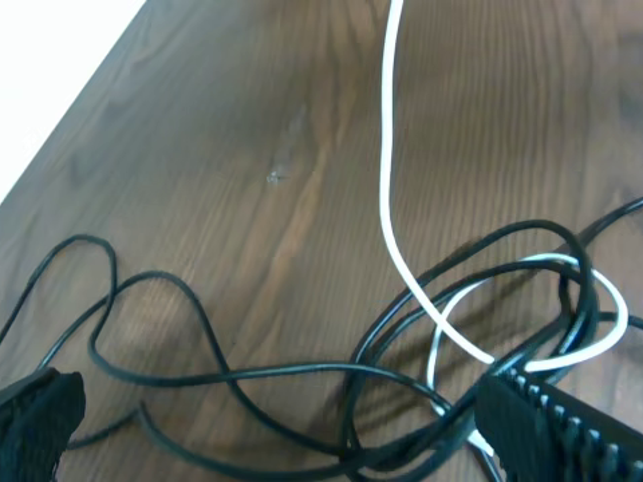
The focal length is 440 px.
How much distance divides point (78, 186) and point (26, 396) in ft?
1.269

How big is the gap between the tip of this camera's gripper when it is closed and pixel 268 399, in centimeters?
16.8

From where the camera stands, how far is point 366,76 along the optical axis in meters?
0.375

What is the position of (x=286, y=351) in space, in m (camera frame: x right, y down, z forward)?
(-0.022, 0.067, 0.264)

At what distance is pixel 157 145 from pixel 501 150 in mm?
297

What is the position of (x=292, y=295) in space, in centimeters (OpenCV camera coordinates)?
(-1.9, 3.5, 28.2)

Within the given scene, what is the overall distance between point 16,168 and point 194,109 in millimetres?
212

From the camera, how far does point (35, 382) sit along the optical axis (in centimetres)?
7.7

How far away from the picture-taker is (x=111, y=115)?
452mm

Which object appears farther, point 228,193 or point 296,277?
point 228,193

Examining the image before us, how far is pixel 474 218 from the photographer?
0.279m

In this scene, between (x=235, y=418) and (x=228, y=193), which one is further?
(x=228, y=193)

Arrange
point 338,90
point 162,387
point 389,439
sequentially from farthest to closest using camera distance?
point 338,90, point 162,387, point 389,439

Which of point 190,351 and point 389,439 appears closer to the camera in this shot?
point 389,439

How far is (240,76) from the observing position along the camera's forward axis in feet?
1.392

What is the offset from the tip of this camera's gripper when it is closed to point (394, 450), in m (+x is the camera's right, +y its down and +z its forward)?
(0.045, 0.071, 0.125)

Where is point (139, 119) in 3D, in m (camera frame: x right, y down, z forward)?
(-0.187, -0.125, 0.433)

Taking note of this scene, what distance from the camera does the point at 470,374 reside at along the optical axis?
0.763ft

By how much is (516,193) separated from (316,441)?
19.0 cm

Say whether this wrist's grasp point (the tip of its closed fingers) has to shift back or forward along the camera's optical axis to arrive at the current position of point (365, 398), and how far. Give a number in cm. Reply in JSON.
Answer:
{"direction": "forward", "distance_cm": 14.4}

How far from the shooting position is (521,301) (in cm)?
24.5

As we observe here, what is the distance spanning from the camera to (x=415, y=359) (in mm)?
243

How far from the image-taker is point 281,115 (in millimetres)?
377

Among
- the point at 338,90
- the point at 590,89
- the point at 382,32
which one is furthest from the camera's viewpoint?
the point at 382,32

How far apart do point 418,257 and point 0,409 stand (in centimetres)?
23.6

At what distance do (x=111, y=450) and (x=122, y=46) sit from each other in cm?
48.2

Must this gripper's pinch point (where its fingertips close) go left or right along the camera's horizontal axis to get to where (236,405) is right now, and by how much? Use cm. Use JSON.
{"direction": "left", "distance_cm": 4.1}
